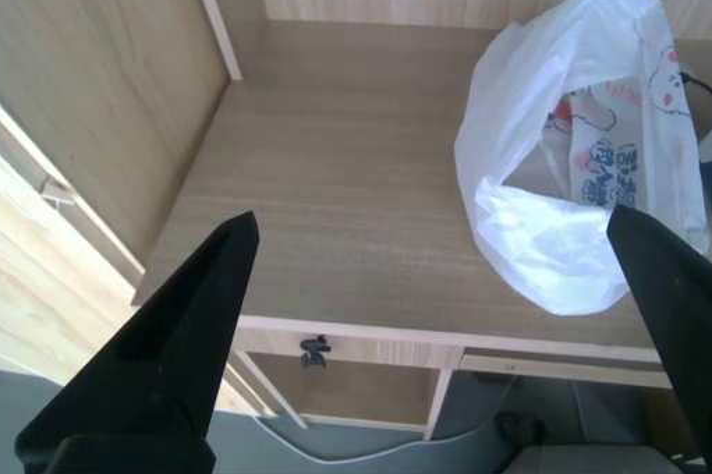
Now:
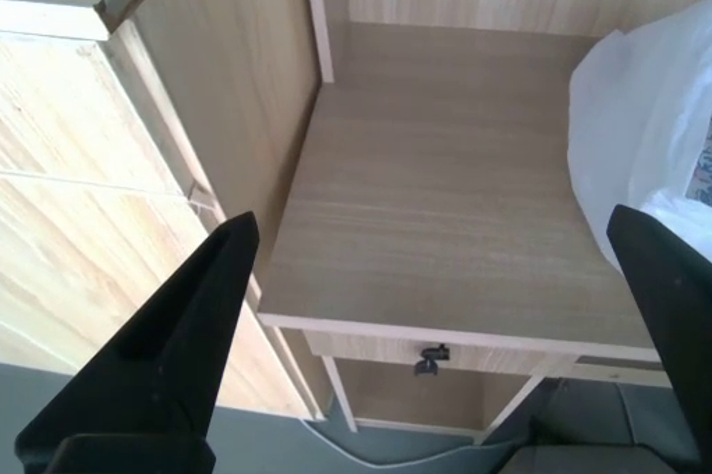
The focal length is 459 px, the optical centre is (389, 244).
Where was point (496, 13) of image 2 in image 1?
[410, 8]
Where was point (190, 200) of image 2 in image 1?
[42, 194]
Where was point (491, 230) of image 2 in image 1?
[373, 222]
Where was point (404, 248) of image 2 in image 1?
[284, 241]
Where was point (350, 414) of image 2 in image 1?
[292, 410]
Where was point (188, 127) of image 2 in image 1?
[24, 122]
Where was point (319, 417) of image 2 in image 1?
[270, 413]
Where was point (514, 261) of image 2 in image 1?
[392, 252]
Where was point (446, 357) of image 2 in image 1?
[327, 348]
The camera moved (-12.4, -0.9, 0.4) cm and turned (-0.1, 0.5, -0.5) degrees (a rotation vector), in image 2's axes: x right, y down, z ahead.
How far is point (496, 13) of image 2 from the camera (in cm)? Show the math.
In image 1: (410, 8)
Lens distortion: small
Without the rotation = (410, 8) rotated by (0.1, -0.5, 0.5) degrees = (408, 7)
Parallax in x = 408 - 496 = -88 px
Pixels from centre = 408 - 389 = 19 px
Depth = (focal length · move right - pixels from centre · move ahead) / parallax = (459 · (-12.4) - 19 · 0.4) / (-88) = (-5691.6 - 7.6) / (-88) = -5699.2 / (-88) = 64.8 cm
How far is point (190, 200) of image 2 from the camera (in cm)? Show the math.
In image 1: (42, 194)
Lens distortion: small
Without the rotation = (42, 194) rotated by (0.1, -0.5, 0.5) degrees = (36, 190)
Parallax in x = 36 - 190 = -154 px
Pixels from centre = 36 - 389 = -353 px
Depth = (focal length · move right - pixels from centre · move ahead) / parallax = (459 · (-12.4) - (-353) · 0.4) / (-154) = (-5691.6 - (-141.2)) / (-154) = -5550.4 / (-154) = 36.0 cm
